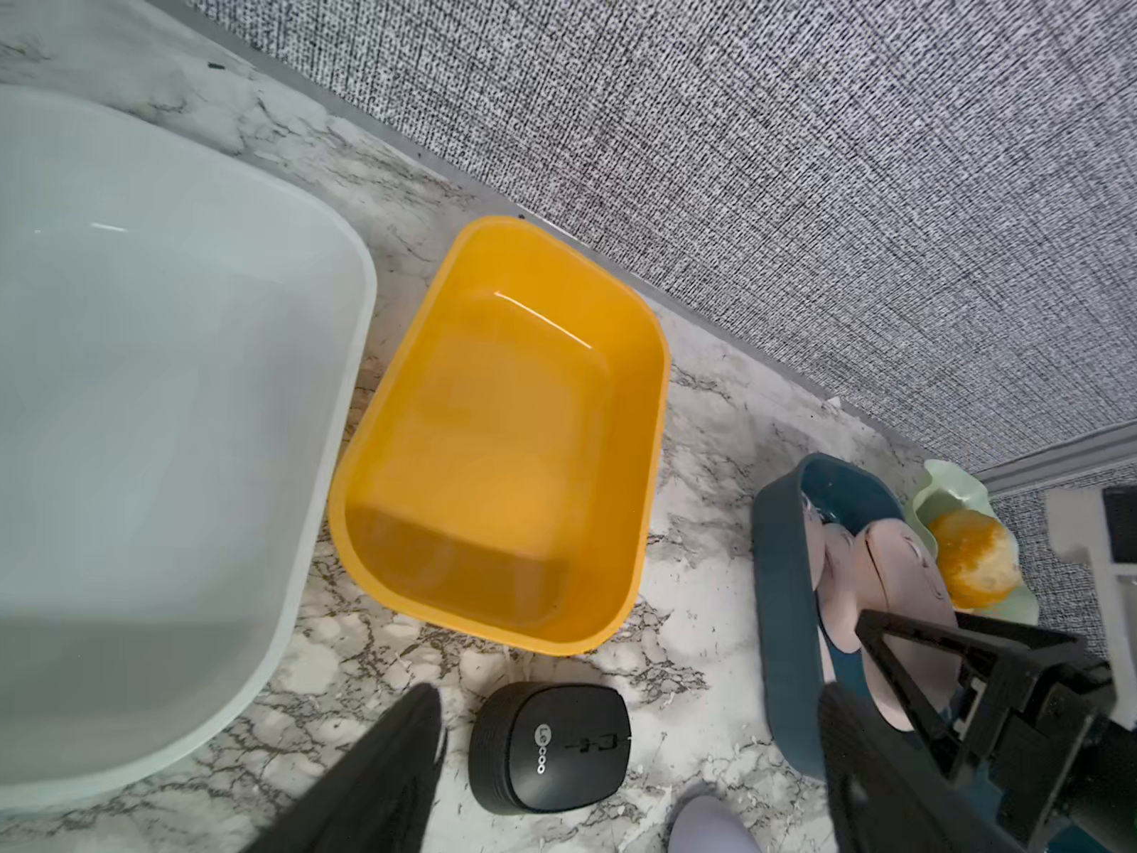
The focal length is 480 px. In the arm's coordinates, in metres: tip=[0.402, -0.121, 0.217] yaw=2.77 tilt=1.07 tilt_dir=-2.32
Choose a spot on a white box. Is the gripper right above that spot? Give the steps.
White box: at (145, 369)
Where the gripper would land: (401, 703)
Error right in the picture ≈ -0.145 m
Error up in the picture ≈ 0.135 m
Picture right, in the arm's axes = (cos(yaw), sin(yaw)) = (cos(2.77), sin(2.77)) = (-0.932, 0.363)
Picture up, in the arm's axes = (-sin(yaw), cos(yaw)) = (-0.363, -0.932)
Move = error right × picture right + error up × picture up = -0.145 × (-0.932, 0.363) + 0.135 × (-0.363, -0.932) = (0.086, -0.178) m
Target = tip + move = (0.402, -0.121) + (0.086, -0.178) = (0.488, -0.299) m
Length of the move = √(0.086² + (-0.178)²) = 0.198 m
Lined up (within 0.02 m)? 0.198 ≥ 0.02, so no
